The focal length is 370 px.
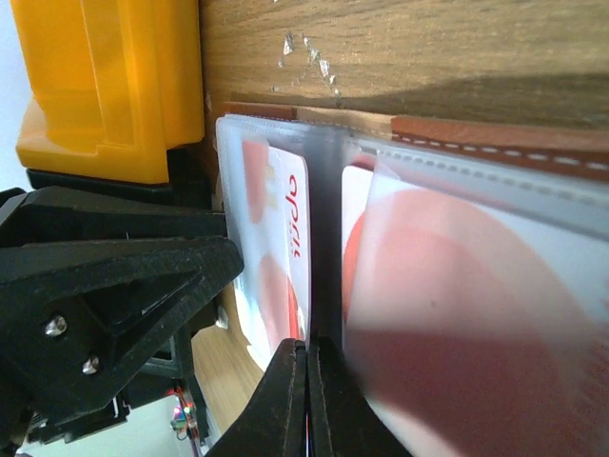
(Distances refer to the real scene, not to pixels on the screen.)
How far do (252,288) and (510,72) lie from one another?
112 mm

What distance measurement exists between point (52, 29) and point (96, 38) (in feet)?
0.50

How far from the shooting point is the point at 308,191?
9.0 centimetres

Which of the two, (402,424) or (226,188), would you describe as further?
(226,188)

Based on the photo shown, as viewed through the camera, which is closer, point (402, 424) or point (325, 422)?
point (325, 422)

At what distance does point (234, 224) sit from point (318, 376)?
0.267ft

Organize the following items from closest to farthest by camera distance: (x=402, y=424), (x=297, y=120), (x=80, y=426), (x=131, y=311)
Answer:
(x=402, y=424)
(x=297, y=120)
(x=131, y=311)
(x=80, y=426)

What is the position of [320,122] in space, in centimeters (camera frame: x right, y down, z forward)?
(0.4, -2.7, 9.5)

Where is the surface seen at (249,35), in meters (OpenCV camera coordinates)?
(-0.019, -0.064, 0.122)

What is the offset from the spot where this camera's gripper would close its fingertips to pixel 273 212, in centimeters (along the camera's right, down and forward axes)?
(-1.0, -3.8, 1.5)

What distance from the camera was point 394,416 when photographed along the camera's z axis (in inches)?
3.15

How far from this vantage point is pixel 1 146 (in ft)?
1.75

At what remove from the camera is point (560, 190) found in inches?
1.82

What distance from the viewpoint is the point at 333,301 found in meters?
0.10

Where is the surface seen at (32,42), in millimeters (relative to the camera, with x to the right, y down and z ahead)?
(-177, -122, 239)

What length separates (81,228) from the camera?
144 millimetres

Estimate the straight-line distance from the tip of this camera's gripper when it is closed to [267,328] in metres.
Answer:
0.04

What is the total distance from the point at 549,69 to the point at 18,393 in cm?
16.5

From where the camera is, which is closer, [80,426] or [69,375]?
[69,375]

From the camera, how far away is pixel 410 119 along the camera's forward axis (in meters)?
0.07

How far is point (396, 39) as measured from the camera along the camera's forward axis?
0.07 m

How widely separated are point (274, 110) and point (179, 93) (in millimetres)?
65

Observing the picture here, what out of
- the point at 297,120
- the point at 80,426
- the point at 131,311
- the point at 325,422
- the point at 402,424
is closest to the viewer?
the point at 325,422

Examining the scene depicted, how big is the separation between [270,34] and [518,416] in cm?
11.0

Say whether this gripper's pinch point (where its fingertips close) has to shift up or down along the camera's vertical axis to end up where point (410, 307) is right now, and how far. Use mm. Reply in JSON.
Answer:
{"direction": "up", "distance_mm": 19}

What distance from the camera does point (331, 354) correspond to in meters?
0.08

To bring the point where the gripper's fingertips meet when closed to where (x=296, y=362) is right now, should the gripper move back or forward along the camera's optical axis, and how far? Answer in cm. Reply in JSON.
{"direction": "back", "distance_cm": 1.7}
